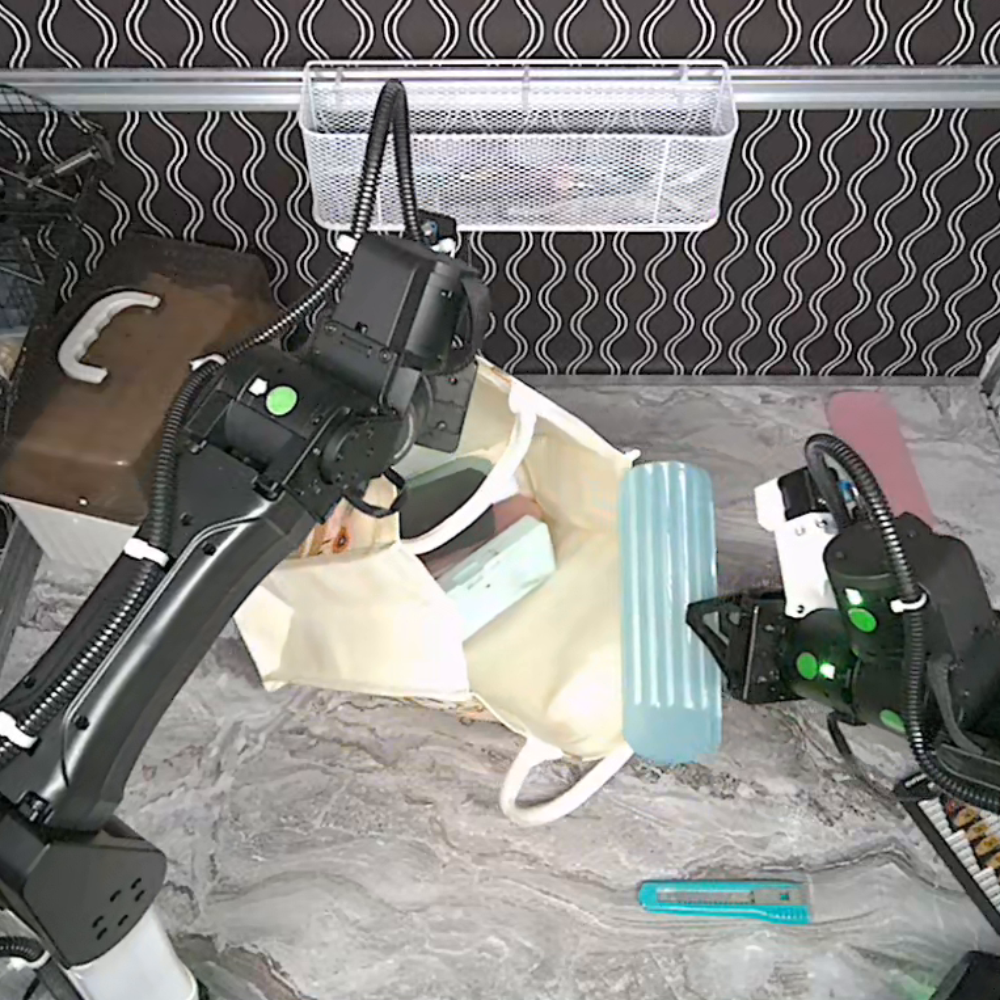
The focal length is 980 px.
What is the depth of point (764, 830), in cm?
88.5
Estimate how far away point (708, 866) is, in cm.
86.3
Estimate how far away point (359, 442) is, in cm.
48.4
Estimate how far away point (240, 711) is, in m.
0.955
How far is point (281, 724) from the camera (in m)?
0.944
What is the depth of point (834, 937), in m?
0.825
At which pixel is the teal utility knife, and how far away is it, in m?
(768, 899), 0.834 m
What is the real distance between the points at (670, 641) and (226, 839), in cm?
45.1
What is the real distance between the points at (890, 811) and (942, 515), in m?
0.368
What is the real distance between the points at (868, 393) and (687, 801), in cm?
59.1
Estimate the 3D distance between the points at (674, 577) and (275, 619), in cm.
38.2
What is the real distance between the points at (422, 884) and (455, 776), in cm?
10.0
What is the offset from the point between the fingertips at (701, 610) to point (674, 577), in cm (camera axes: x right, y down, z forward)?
-1.8, -2.2, 1.1
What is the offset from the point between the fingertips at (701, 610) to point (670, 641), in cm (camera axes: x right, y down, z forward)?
-2.1, 2.4, 0.8
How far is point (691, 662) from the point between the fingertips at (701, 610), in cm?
3.8
